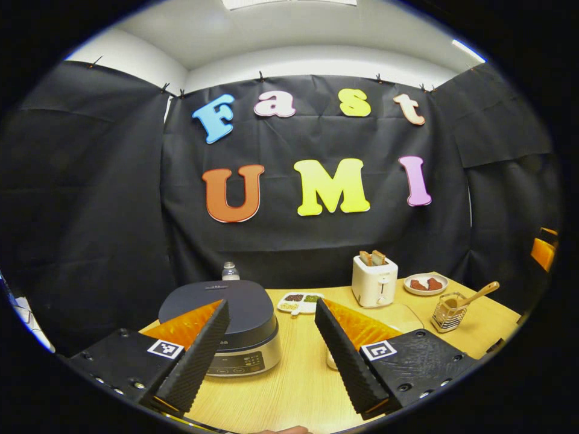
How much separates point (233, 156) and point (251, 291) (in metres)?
0.79

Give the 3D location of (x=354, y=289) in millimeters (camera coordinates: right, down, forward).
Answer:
(259, 324, 681)

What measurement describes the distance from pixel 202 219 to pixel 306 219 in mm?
511

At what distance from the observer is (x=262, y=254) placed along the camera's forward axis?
2.897ft

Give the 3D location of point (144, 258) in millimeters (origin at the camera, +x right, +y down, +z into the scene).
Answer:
(-698, 230, 715)

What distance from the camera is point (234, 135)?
926 millimetres

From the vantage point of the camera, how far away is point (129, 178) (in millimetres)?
677

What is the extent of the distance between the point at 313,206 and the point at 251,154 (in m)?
0.43

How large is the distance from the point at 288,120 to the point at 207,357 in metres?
1.09

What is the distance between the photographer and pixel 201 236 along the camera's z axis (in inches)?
34.69

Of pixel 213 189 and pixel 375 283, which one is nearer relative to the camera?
pixel 375 283

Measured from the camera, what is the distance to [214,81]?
93.5 centimetres

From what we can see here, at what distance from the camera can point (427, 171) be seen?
2.829 ft

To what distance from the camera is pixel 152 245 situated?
772mm

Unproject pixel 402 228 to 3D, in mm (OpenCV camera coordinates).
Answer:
(581, 67, 865)

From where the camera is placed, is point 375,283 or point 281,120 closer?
point 375,283

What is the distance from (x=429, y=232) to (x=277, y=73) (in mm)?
1454

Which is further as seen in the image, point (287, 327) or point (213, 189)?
point (213, 189)

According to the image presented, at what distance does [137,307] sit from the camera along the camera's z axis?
599 millimetres

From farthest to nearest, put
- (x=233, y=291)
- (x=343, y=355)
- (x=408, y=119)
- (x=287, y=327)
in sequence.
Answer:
(x=408, y=119)
(x=287, y=327)
(x=233, y=291)
(x=343, y=355)

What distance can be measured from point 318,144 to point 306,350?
0.97m

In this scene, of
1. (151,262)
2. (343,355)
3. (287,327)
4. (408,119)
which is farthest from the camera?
(408,119)

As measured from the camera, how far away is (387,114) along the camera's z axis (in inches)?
35.40
